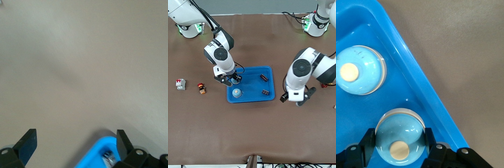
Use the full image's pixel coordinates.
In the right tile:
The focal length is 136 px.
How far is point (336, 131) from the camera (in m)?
0.204
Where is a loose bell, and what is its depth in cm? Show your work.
Pixel: (359, 74)
Endpoints: (359, 45), (359, 95)
Apparent size = 95 - 45 = 50 px
True size: about 5.8 cm
Distance = focal length * true size / apparent size = 136 * 5.8 / 50 = 15.8 cm
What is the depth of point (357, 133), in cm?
20.4
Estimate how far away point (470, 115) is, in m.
0.195
